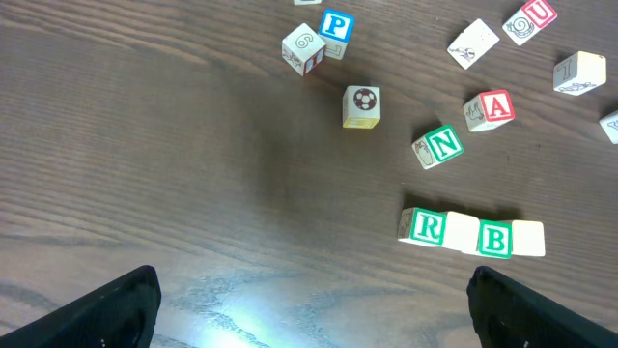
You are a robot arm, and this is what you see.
Query: is the blue-lettered cube located at [338, 20] within 500 mm of the gripper fingertips, measured straight-line?
Options: Yes | No
Result: Yes
Query: Work out the camera-relative left/right, up/down and forward/back move that takes the blue-lettered cube located at [338, 20] to the spot where the block located at [303, 48] is.
Options: left: 33 mm / down: 30 mm / back: 8 mm | right: 33 mm / down: 30 mm / back: 8 mm | right: 33 mm / up: 30 mm / back: 8 mm | left: 33 mm / up: 30 mm / back: 8 mm
Result: left: 33 mm / down: 30 mm / back: 8 mm
